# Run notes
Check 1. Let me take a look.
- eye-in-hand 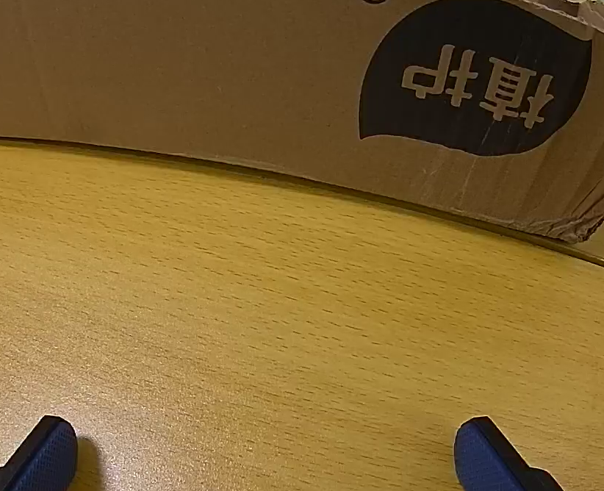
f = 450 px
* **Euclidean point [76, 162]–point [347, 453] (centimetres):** 16.6
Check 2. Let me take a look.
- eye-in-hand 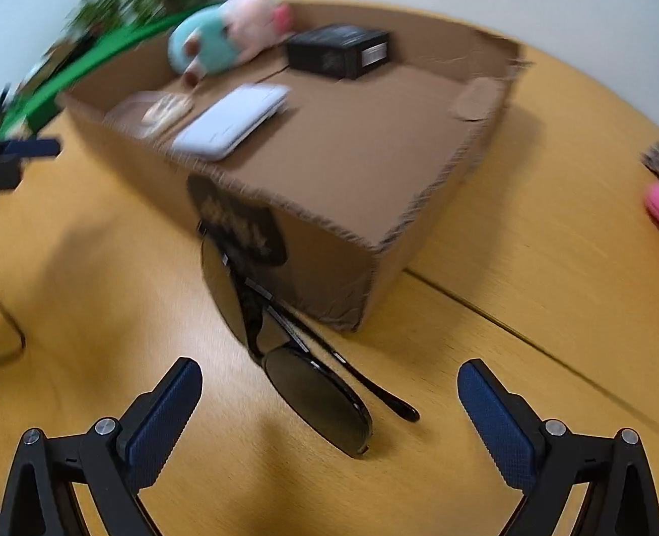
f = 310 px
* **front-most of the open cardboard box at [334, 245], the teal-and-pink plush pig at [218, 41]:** open cardboard box
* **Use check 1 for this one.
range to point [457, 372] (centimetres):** 13.1
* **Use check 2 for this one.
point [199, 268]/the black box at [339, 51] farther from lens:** black box at [339, 51]
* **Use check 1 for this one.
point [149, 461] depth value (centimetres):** 10.6
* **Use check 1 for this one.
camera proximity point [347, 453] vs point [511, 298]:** point [347, 453]
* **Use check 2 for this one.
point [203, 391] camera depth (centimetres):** 14.8
